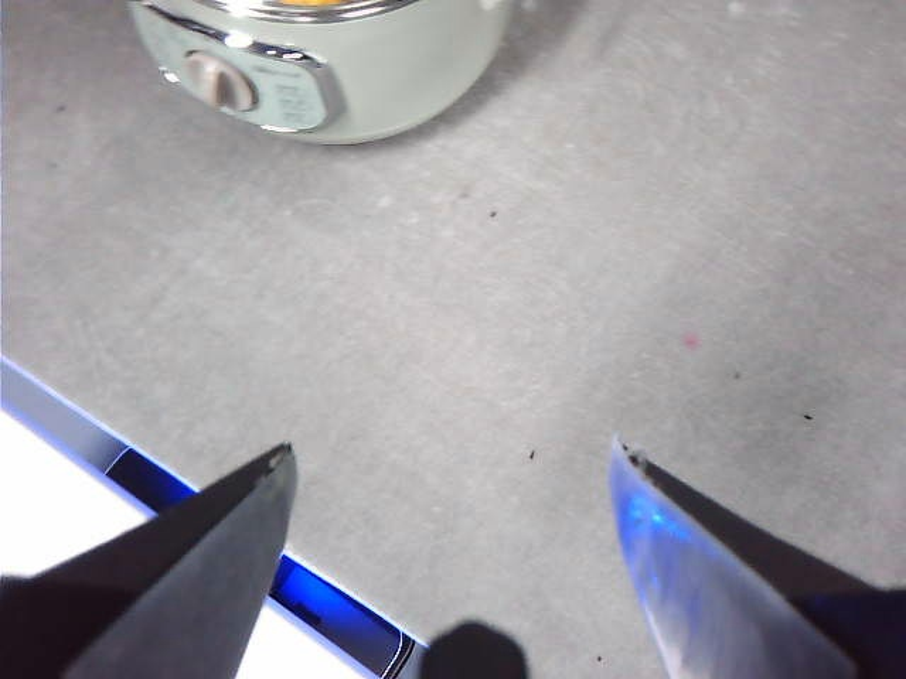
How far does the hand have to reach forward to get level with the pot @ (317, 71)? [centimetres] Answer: 26.3 centimetres forward.
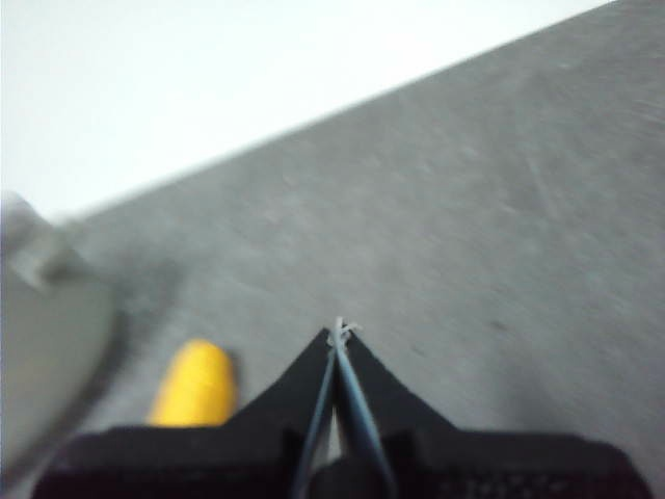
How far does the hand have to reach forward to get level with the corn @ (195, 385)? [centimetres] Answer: 15.3 centimetres forward.
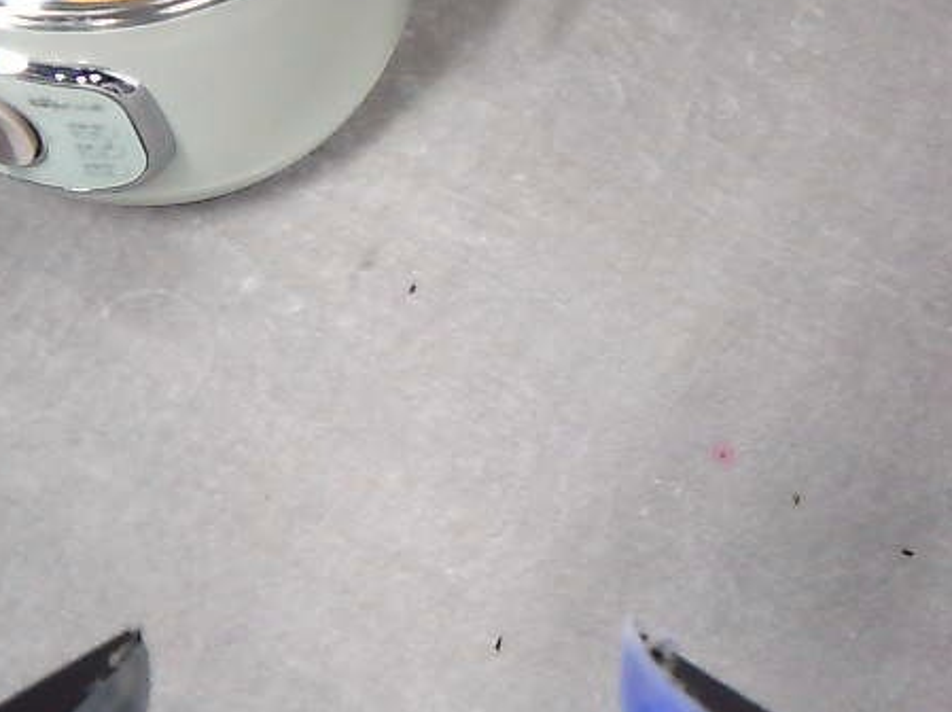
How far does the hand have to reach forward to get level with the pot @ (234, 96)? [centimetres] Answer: 28.4 centimetres forward.
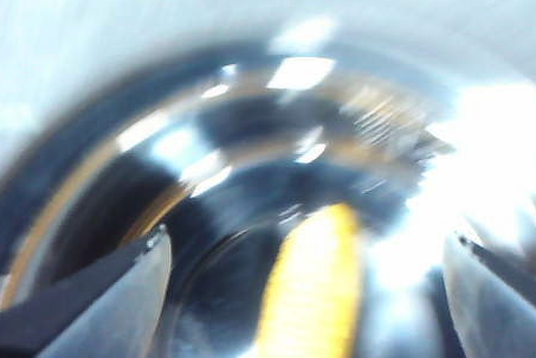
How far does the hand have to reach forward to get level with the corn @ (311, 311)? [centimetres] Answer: 10.1 centimetres forward.
